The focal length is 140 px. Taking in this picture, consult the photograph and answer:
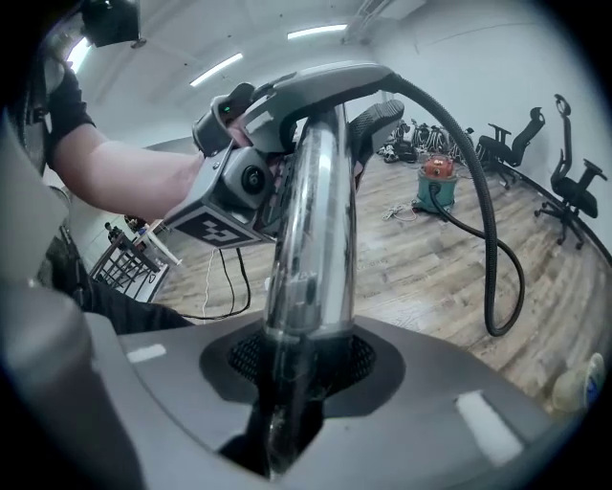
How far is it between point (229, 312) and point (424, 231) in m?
1.622

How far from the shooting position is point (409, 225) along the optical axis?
1014 mm

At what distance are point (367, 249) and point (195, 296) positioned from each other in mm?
1691

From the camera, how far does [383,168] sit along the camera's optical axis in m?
1.893

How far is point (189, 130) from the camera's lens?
2747 millimetres

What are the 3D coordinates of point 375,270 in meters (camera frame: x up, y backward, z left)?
(-0.192, -0.865, -0.444)

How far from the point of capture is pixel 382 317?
654 millimetres

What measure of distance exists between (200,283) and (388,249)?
185.1 cm

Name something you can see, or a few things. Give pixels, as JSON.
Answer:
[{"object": "wand", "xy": [311, 250]}]

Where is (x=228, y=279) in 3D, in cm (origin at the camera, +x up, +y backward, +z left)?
(-37.7, -125.7, 73.9)

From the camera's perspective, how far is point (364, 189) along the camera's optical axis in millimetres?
1620

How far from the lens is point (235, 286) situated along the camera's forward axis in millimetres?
1164

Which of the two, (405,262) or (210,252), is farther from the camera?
(210,252)

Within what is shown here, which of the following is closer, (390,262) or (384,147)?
(390,262)

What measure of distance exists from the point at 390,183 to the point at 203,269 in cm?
251.8

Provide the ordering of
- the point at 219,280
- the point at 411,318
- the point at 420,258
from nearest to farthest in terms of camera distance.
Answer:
the point at 411,318, the point at 420,258, the point at 219,280

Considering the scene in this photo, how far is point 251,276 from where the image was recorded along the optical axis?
3.958 feet

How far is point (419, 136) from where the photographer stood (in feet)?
6.605
